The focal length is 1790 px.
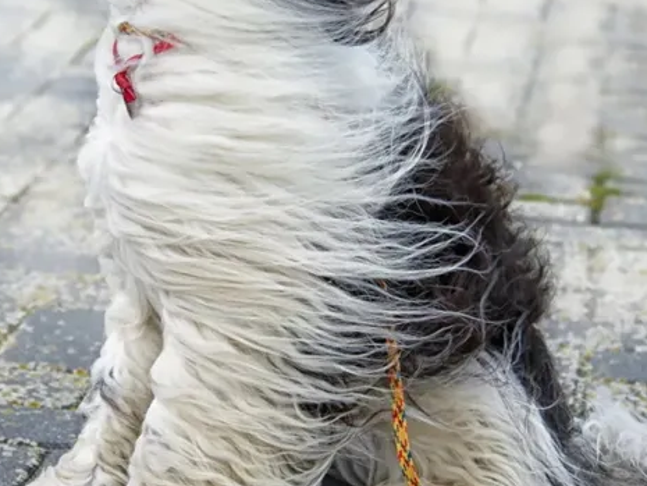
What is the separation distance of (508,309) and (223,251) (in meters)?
0.55

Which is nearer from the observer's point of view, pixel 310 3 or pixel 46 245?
pixel 310 3

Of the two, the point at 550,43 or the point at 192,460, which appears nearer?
the point at 192,460

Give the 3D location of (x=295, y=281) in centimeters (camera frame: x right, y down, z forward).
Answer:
(-4, 6, 274)

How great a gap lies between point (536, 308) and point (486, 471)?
29cm

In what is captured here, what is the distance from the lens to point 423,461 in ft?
10.2

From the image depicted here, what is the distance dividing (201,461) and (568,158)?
2.76 m

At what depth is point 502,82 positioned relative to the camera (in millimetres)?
6037

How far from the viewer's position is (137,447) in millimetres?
2848

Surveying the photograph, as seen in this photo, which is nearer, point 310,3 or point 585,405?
point 310,3

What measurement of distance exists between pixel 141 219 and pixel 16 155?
2.57 metres

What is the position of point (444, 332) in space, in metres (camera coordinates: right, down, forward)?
(0.19, 0.14, 2.89)

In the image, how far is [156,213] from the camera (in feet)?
8.83

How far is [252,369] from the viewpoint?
2765 mm

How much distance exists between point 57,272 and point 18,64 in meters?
1.81

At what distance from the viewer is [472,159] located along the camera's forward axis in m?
2.97

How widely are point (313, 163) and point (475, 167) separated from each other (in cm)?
37

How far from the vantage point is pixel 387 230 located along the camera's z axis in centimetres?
279

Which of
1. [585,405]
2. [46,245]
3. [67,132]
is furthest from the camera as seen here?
[67,132]

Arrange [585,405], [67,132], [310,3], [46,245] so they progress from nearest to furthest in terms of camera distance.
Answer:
[310,3] → [585,405] → [46,245] → [67,132]

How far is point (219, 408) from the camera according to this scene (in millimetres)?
2779

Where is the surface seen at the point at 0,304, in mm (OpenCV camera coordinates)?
(-757, 145, 4175)

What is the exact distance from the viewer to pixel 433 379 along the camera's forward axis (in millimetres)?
2962
